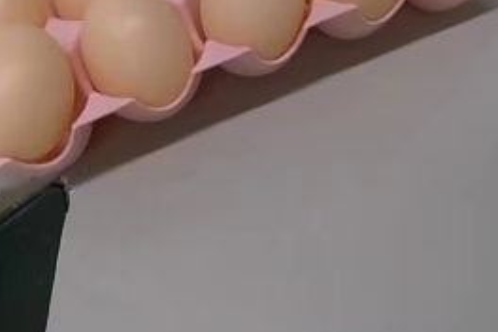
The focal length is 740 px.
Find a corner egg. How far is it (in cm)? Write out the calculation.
Location: (138, 55)
Opposite edges: (84, 28), (193, 60)
Size in the image = sqrt((193 - 84)^2 + (60 - 28)^2) = 114 px
Actual size ≈ 4.0 cm
Depth = focal length * actual size / size in the image = 740 * 4.0 / 114 = 26.0 cm
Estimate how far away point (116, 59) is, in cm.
25.6
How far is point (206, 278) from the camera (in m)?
0.240
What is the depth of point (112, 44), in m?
0.256
